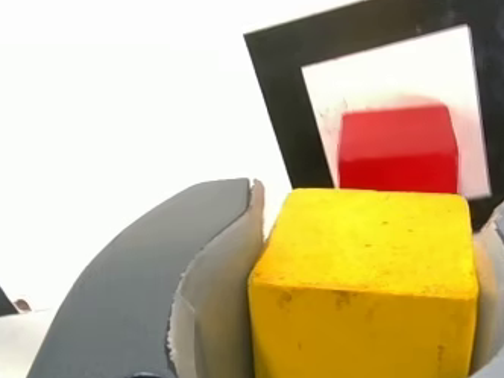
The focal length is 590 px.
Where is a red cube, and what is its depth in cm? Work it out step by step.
Pixel: (400, 149)
Endpoints: (339, 148), (456, 148)
Apparent size = 456 - 339 = 117 px
True size ≈ 3.9 cm
Distance = focal length × true size / apparent size = 590 × 3.9 / 117 = 19.7 cm
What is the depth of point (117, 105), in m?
0.25
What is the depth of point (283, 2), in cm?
21.3
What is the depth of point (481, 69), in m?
0.21
